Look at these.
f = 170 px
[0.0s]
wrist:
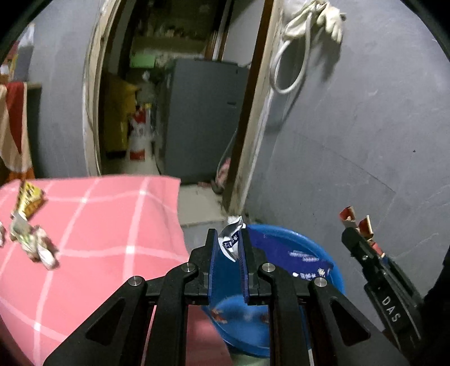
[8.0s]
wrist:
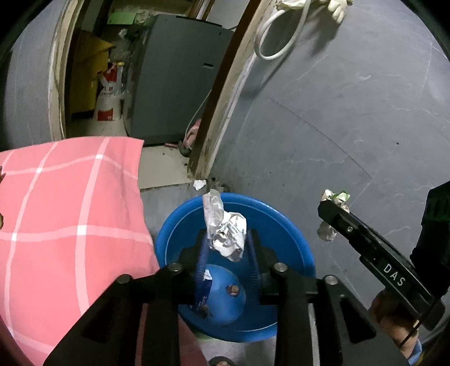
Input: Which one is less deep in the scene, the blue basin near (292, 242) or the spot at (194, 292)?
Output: the spot at (194, 292)
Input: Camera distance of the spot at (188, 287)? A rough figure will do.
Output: 69 mm
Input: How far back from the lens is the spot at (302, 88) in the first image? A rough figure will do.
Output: 608 mm
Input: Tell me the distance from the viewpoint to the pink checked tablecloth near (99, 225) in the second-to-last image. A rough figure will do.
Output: 169 mm
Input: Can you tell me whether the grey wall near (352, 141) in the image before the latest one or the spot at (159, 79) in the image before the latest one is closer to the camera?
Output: the grey wall near (352, 141) in the image before the latest one
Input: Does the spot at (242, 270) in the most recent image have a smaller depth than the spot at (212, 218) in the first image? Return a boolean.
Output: true
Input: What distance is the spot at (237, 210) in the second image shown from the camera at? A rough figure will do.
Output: 354 mm
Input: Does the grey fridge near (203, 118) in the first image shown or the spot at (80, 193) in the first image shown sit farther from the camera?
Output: the grey fridge near (203, 118) in the first image shown
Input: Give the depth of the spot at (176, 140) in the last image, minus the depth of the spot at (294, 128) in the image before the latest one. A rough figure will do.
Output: 433 mm
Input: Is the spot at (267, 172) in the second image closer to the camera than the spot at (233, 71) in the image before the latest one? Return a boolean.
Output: true
